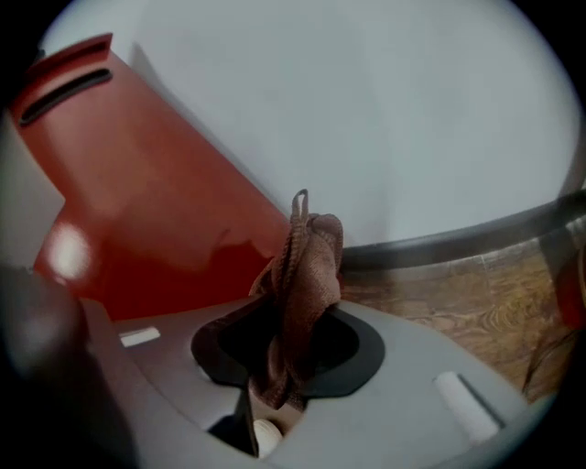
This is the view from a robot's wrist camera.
> In this picture, how far from the camera is the brown cloth at (307, 267)? Answer in centimetres.
9.6 cm.
> Tell me how far into the scene point (290, 273) sits, measured from the camera. Answer in centimetres.
9.5 cm.
> is the camera less than 5 cm away from point (331, 223)
No.
> Give the depth of point (295, 351) relative to the camera. Answer in centimetres.
8.3 cm.
